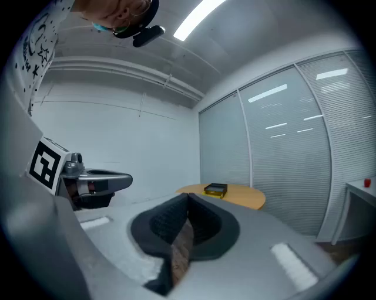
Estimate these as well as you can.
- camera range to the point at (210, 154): 1.81 m
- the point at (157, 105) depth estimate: 1.91 m
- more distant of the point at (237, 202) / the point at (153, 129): the point at (153, 129)
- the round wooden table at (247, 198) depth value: 0.67 m
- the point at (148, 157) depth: 1.62 m
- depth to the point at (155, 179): 1.62 m
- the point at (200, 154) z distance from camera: 2.06 m
